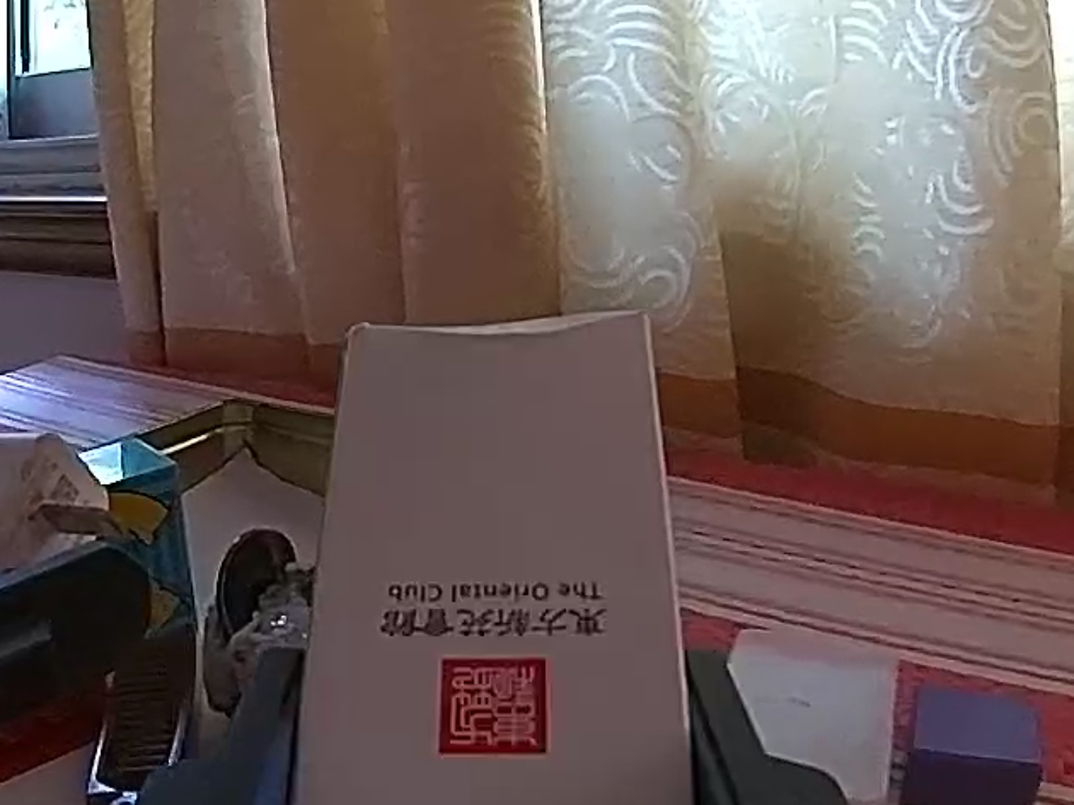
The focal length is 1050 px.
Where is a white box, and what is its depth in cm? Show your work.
Pixel: (493, 696)
Endpoints: (315, 602), (675, 606)
Size in the image = √((675 − 315)² + (606 − 602)²) = 360 px
True size ≈ 3.9 cm
Depth = focal length × true size ÷ size in the image = 1050 × 3.9 ÷ 360 = 11.4 cm
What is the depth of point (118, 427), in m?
0.564
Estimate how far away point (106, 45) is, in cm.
62.1
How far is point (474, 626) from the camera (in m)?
0.108
